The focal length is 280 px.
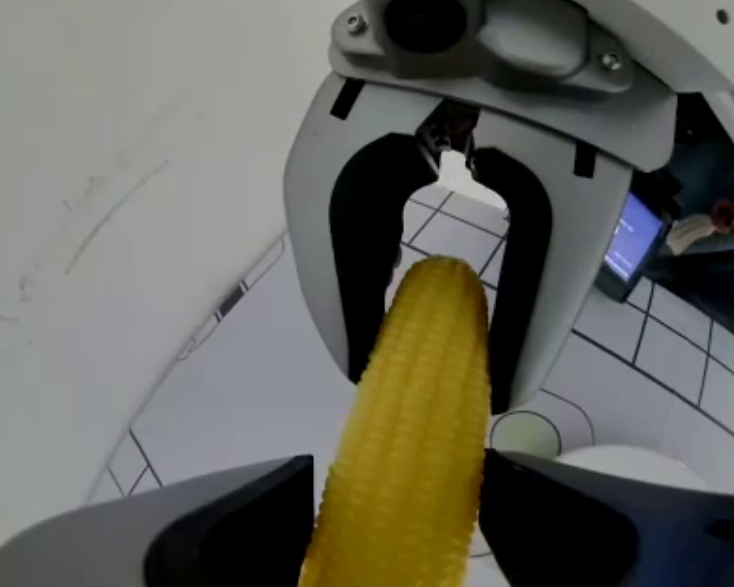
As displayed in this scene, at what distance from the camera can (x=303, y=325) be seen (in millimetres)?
224

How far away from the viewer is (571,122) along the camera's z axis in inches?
2.16

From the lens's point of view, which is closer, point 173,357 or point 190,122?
point 190,122

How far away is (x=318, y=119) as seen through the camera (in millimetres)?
80

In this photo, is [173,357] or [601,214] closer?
[601,214]

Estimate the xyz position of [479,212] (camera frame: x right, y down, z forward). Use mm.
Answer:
(103, -76, 247)

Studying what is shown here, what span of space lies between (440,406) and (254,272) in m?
0.237

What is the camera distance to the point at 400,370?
0.079 meters

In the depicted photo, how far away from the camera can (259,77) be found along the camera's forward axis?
193 millimetres

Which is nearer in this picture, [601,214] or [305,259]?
[601,214]

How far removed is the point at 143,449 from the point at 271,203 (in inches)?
9.86

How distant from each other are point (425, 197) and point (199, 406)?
0.276m

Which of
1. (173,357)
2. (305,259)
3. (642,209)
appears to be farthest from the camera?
(173,357)

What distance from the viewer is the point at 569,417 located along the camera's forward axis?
0.146 metres

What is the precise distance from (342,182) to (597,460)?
20.7 cm

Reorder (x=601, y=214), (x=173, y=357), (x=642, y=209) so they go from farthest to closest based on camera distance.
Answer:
1. (x=173, y=357)
2. (x=642, y=209)
3. (x=601, y=214)

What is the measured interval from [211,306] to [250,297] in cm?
3.9

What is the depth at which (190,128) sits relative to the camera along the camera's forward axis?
17.4 cm

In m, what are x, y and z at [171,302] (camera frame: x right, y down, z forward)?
(-0.164, 0.005, 0.215)

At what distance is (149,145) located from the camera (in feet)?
0.517

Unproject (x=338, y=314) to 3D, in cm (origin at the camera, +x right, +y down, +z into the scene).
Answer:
(-0.9, 0.7, 9.3)

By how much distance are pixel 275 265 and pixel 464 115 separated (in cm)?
22.3

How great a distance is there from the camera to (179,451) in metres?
0.188
